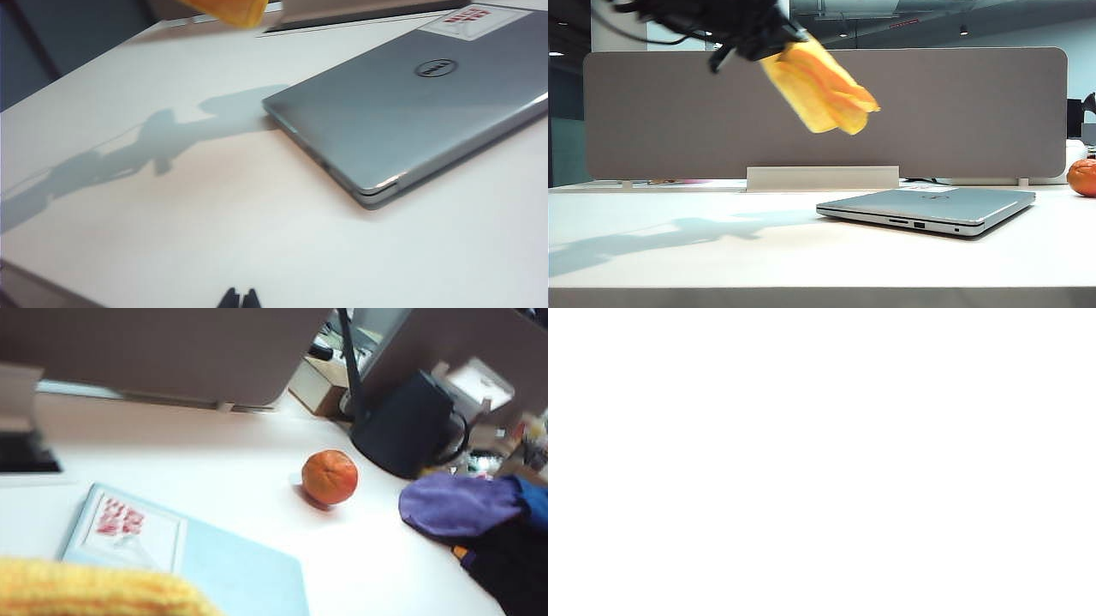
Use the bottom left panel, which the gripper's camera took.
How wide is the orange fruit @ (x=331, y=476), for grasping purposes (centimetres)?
Roughly 8.5 cm.
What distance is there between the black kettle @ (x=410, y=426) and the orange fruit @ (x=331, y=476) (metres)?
About 0.331 m, straight-line.
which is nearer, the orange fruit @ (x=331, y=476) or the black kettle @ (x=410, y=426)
I'd say the orange fruit.
